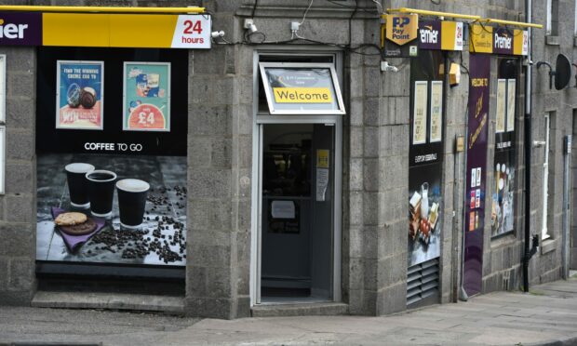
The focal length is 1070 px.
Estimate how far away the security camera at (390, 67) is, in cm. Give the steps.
Endpoints: (380, 68), (398, 69)
Real size ≈ 22.8 cm
Size in the image = √((398 - 380)² + (69 - 68)²) = 18 px
Depth = focal length × real size / size in the image = 1070 × 22.8 / 18 = 1355.3 cm
